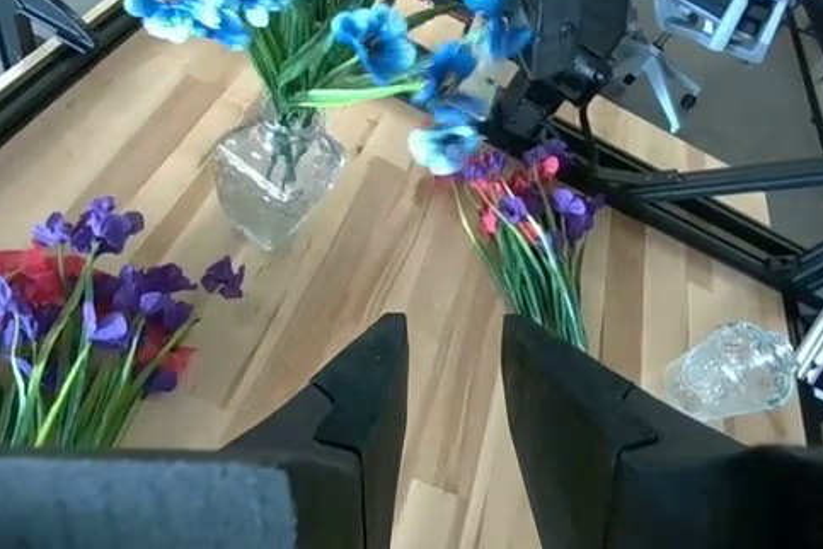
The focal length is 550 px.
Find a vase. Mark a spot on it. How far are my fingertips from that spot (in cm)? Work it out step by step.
Where the fingertips would meet: pixel (462, 343), depth ≈ 11.0 cm
Vase: pixel (280, 159), depth ≈ 35.0 cm
Ahead = object depth - fingertip depth = 35.0 - 11.0 = 24.0 cm
Right of the fingertips ≈ -9.3 cm
Down from the fingertips ≈ -7.4 cm
Distance = √(ahead² + right² + down²) = √(24.0² + (-9.3)² + (-7.4)²) = 26.8 cm
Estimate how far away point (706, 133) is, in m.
2.359
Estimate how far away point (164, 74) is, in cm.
48.4
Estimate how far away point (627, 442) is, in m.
0.060
